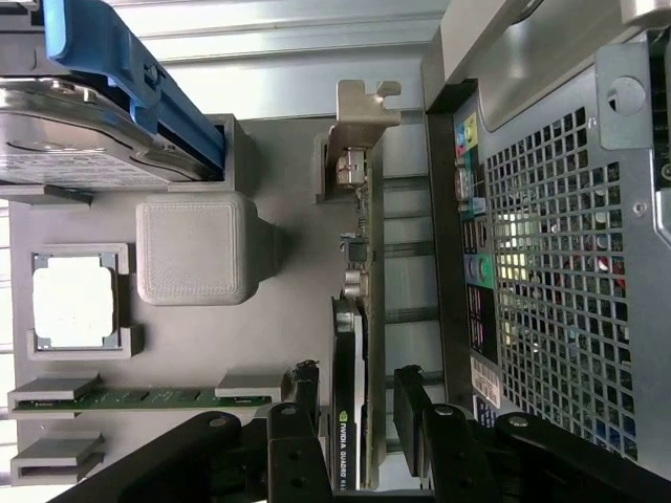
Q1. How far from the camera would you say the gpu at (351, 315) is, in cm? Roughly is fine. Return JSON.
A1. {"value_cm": 17}

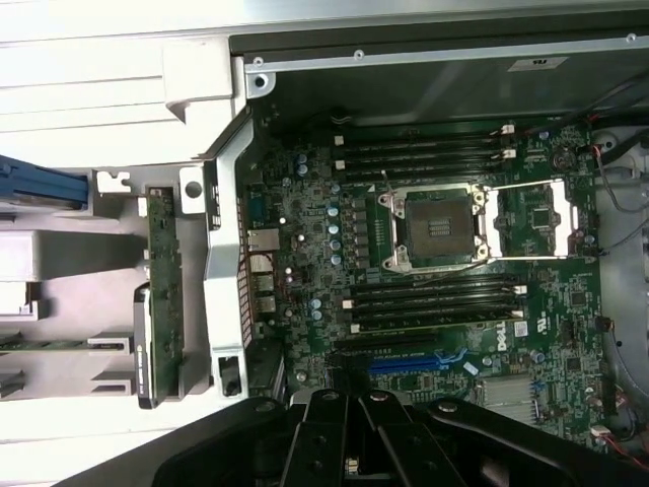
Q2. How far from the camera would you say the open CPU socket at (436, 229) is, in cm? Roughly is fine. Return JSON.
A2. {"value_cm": 35}

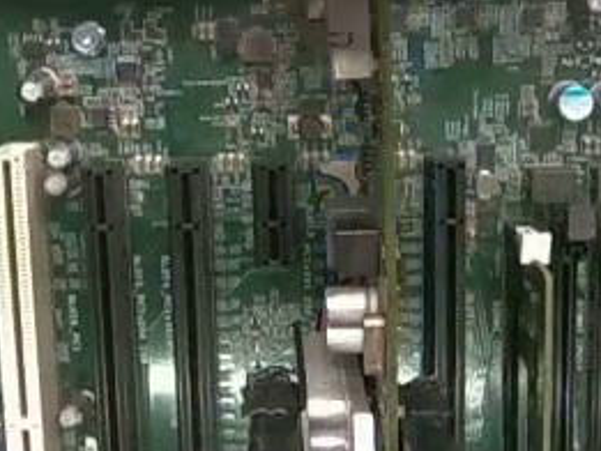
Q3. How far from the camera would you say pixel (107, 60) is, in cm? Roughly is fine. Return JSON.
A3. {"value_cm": 21}

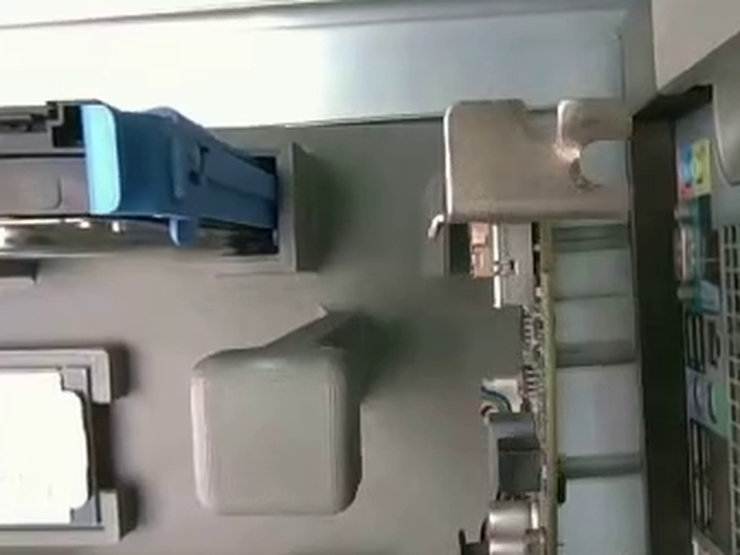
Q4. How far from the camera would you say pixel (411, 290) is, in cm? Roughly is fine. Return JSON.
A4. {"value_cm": 29}

